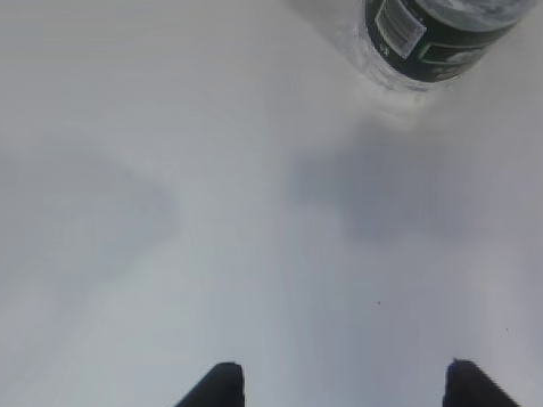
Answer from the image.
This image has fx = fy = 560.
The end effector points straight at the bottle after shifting 34 mm right and 72 mm up.
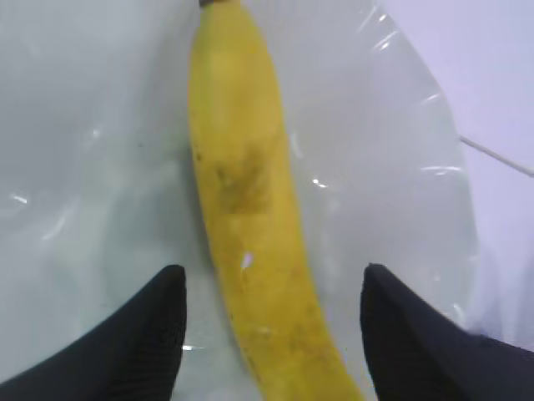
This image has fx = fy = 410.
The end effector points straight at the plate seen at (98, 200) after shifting 68 mm left and 10 mm up.
